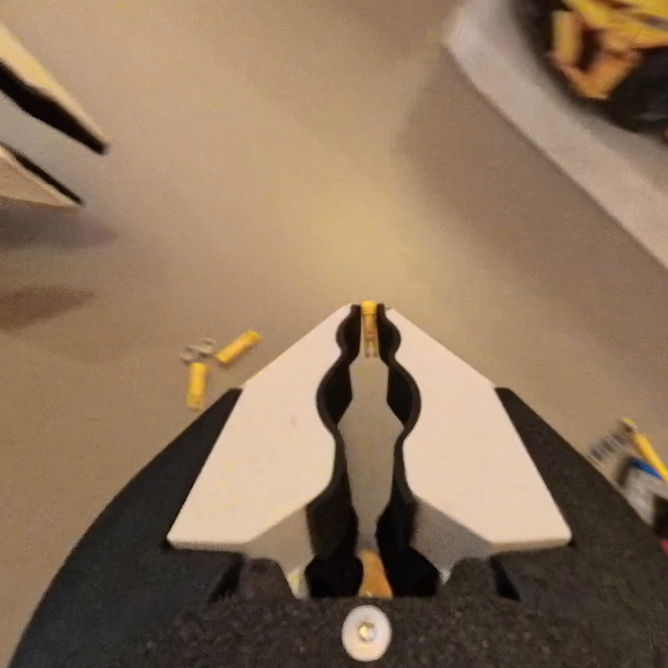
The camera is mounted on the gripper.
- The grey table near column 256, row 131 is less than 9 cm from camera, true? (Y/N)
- N
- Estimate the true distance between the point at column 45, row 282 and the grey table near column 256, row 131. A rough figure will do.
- roughly 13 cm
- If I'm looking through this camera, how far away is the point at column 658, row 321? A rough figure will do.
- roughly 22 cm
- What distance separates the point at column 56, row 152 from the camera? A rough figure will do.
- roughly 22 cm
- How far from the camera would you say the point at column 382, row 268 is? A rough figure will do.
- roughly 22 cm
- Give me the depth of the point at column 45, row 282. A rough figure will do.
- roughly 20 cm
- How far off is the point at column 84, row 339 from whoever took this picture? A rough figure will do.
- roughly 20 cm
